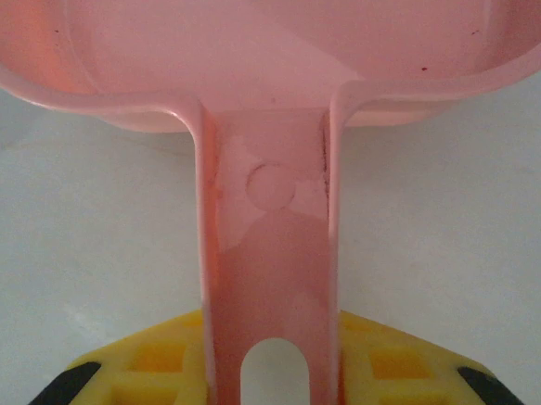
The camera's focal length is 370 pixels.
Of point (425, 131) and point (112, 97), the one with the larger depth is point (425, 131).
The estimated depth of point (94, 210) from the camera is 13.1 centimeters.
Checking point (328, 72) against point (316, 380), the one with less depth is point (316, 380).
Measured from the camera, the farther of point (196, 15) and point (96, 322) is point (96, 322).
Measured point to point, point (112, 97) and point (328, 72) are 6.4 centimeters apart.
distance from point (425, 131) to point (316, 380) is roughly 9.5 centimeters
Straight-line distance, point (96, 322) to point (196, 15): 10.7 centimeters.
